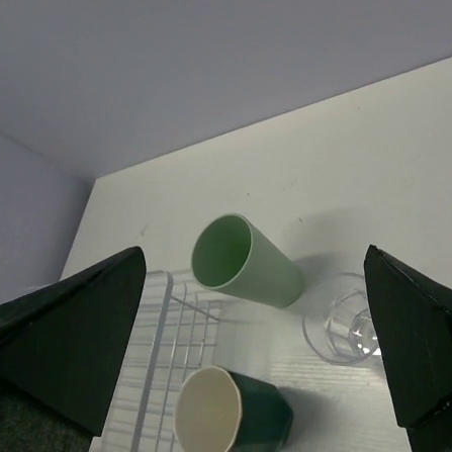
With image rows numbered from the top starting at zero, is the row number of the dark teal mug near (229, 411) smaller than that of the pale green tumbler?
No.
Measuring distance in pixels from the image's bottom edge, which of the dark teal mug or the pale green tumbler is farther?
The pale green tumbler.
